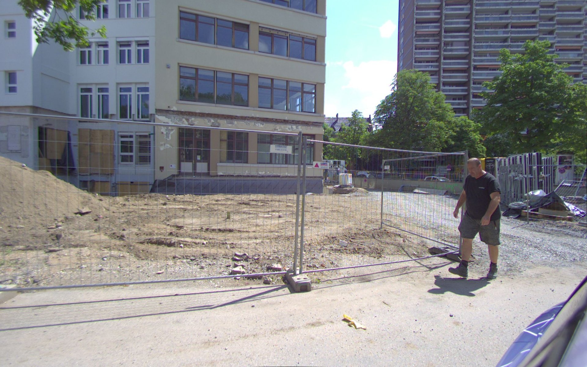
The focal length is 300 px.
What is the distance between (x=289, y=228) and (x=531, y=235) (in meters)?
6.43

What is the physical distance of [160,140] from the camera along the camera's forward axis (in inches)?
833

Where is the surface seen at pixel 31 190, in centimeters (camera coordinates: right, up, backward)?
(-723, -28, -849)

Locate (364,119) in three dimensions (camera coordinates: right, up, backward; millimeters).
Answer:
(11109, 8626, -44820)

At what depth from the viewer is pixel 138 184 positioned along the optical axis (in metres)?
27.1

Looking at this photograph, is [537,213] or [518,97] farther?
[518,97]

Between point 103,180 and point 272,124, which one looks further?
point 103,180

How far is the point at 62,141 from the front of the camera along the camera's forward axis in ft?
88.9

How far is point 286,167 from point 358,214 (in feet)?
44.5

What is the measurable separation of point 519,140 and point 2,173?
96.2 ft

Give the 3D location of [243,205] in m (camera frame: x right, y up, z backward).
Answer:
(-1.95, -1.04, -12.76)

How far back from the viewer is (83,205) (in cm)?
945

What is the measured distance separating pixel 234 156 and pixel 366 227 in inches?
638

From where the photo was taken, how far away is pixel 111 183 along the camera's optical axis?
27.3 metres

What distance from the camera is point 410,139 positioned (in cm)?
3203

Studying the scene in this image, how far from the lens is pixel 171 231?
698cm

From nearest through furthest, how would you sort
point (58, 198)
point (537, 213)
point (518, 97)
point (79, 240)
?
point (79, 240) → point (58, 198) → point (537, 213) → point (518, 97)

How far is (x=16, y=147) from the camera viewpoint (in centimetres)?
2450

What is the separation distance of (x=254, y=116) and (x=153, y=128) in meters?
7.34

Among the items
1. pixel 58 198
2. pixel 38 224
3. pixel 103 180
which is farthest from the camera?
pixel 103 180

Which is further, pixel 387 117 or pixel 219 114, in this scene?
pixel 387 117

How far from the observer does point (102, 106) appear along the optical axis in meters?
31.5

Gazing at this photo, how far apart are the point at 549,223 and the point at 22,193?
15845 millimetres
